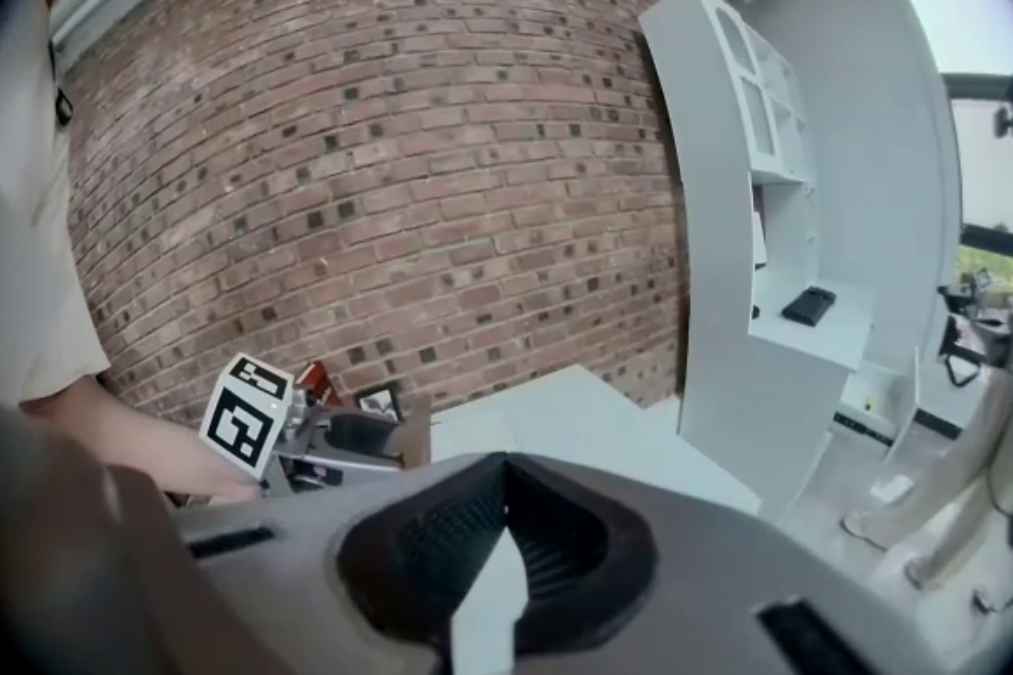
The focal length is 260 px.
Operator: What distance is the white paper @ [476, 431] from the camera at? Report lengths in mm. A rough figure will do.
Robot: 611
